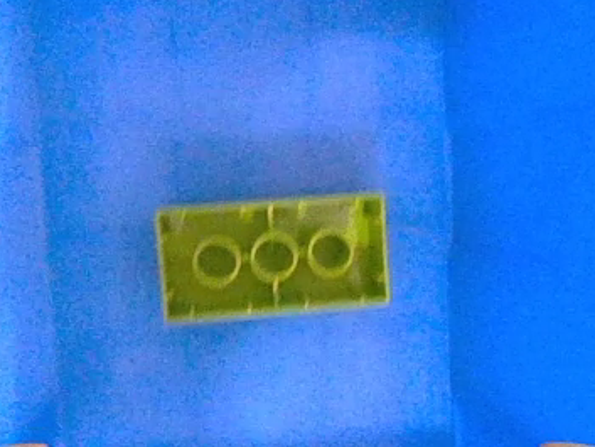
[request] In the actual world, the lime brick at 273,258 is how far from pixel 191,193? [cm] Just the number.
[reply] 4
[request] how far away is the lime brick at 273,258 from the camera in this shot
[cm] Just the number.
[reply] 19
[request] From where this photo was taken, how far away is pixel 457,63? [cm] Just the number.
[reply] 20
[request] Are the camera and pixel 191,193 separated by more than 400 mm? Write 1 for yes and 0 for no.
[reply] 0
